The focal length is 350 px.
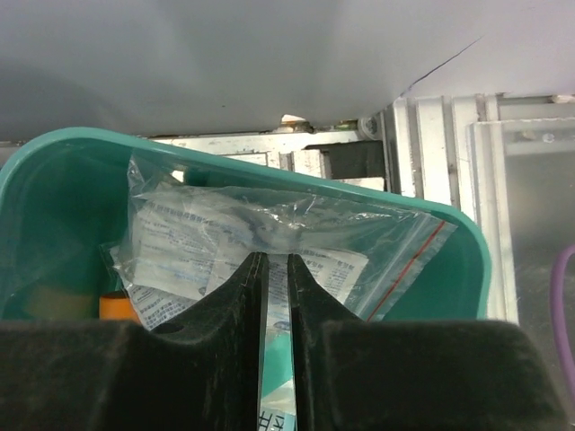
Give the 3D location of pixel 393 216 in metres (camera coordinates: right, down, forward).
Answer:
(0.039, 0.000, 0.133)

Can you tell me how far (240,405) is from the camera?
8.6 cm

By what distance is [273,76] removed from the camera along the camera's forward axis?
18.5 centimetres

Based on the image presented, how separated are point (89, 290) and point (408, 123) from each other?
0.229 metres

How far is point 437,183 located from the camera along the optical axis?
262mm

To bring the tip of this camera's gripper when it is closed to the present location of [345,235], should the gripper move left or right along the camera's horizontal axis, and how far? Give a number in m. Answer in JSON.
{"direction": "right", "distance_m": 0.028}

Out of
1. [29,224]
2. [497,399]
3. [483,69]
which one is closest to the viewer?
[497,399]

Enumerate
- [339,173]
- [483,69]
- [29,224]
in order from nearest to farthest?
[29,224] → [483,69] → [339,173]

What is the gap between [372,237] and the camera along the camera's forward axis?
0.142 meters

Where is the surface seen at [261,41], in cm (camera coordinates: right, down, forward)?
(-1.2, -7.5, 15.0)

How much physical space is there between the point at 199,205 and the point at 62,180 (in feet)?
0.154

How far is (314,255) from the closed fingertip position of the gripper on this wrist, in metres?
0.016

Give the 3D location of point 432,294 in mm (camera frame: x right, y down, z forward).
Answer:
(59, 32, 146)

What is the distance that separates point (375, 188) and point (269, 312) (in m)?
0.133

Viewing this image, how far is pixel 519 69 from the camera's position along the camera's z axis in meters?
0.218

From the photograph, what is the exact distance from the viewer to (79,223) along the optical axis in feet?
0.468

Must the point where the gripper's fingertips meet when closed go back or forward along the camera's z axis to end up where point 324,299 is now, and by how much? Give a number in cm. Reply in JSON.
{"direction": "back", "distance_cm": 5.4}

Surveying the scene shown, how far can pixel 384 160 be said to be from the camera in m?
0.270

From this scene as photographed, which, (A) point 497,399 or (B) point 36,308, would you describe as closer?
(A) point 497,399

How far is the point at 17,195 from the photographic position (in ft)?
0.318

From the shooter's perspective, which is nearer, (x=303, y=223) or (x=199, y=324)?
(x=199, y=324)

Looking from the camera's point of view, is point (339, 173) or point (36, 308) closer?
point (36, 308)

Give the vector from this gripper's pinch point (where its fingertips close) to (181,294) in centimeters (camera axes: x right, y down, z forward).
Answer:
(-4.3, 1.5, 0.8)

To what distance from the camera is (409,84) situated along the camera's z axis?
0.732ft

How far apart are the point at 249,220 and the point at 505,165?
0.745 ft

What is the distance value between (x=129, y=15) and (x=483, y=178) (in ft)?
0.830

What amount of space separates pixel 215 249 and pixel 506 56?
19.0 centimetres
